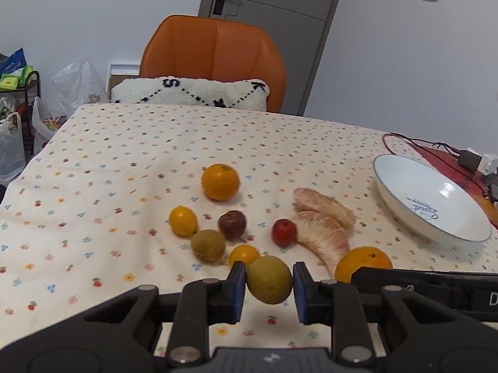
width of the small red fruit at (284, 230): 2 centimetres
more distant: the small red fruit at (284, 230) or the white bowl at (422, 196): The white bowl
